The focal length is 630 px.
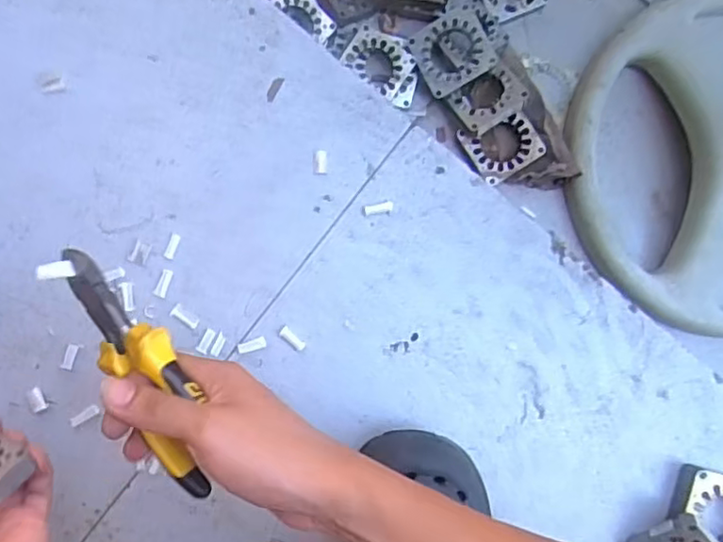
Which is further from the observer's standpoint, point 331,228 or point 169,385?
point 331,228

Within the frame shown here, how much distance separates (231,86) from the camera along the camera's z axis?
0.516 metres

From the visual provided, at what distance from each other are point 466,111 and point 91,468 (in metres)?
0.526

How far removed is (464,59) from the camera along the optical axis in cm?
71.5

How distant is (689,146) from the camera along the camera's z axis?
0.751m

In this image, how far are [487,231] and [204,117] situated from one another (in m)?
0.252

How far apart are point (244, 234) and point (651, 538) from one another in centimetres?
42.3

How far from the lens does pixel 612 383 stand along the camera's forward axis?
21.90 inches

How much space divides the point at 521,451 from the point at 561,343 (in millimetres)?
98

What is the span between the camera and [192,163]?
0.508m

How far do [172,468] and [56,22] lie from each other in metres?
0.368

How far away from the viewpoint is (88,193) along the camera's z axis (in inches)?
19.41

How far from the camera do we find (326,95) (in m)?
0.528

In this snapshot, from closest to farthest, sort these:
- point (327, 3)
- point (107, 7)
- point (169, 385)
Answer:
point (169, 385)
point (107, 7)
point (327, 3)

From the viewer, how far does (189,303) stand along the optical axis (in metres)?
0.502

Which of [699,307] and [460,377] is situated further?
[699,307]

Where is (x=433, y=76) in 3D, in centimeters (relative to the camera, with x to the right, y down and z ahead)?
(7.8, -21.3, 71.7)

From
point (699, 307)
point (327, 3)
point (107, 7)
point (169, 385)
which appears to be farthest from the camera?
point (699, 307)

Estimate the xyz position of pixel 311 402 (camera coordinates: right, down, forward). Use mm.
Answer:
(-41, 108, 514)

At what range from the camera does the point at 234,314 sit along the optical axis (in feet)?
1.664

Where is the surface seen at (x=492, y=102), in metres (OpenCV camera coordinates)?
(0.144, -0.186, 0.723)

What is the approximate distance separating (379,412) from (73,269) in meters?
0.277

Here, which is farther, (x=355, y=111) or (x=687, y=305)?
(x=687, y=305)
